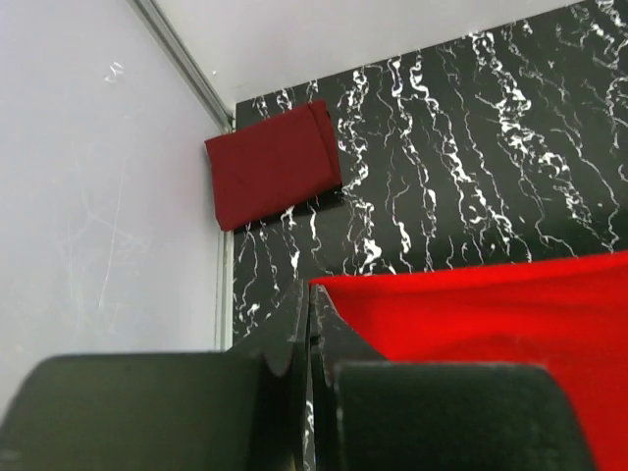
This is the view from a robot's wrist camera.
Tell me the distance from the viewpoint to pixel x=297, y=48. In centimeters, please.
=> Approximately 73.5 cm
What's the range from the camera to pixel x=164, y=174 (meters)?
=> Approximately 0.592 m
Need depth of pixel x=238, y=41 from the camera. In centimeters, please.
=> Approximately 71.2 cm
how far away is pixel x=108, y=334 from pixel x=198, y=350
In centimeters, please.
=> Approximately 18.4 cm
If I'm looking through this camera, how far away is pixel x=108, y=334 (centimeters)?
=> Approximately 42.3 cm
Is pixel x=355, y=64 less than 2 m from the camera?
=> Yes
